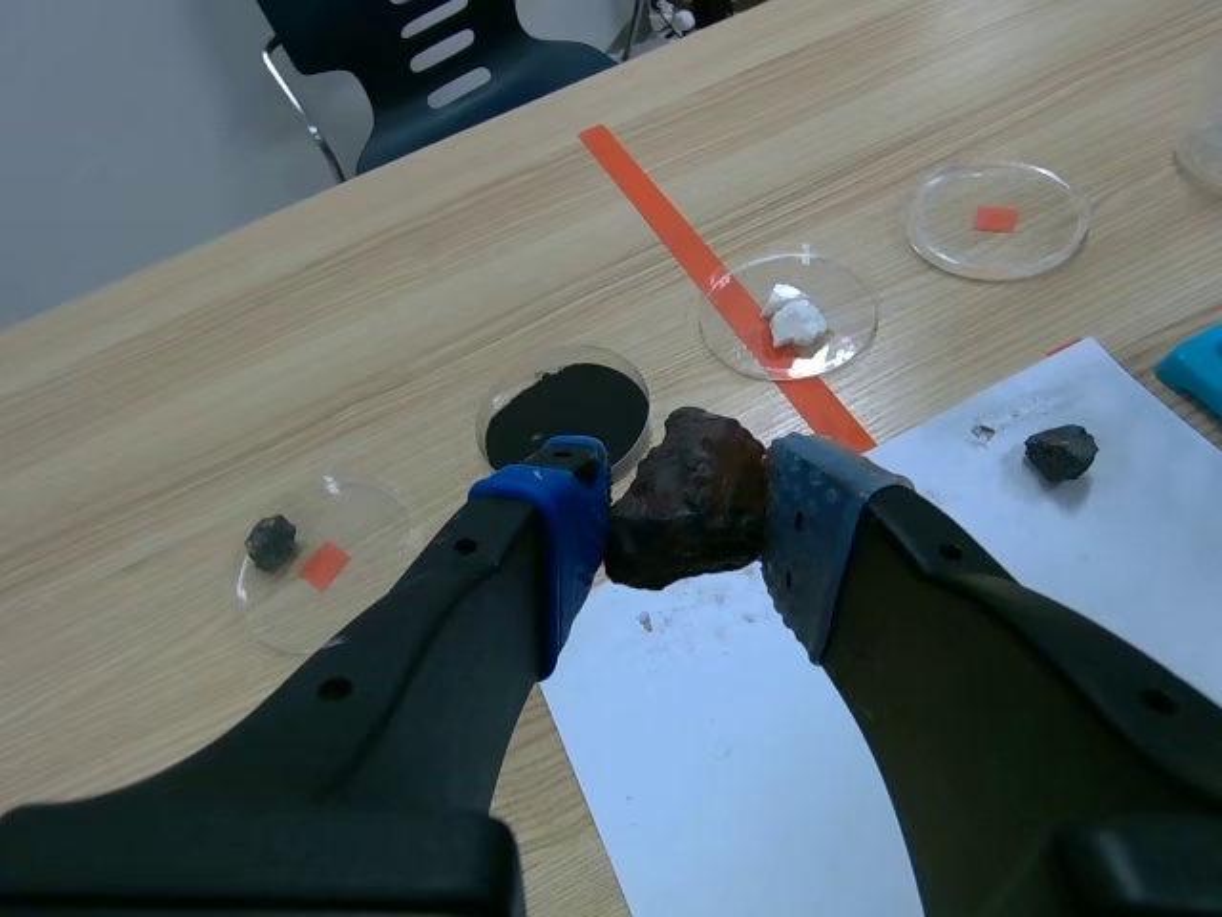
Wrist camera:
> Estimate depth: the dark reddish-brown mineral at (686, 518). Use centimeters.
14.3
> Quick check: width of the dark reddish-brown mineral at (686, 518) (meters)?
0.028
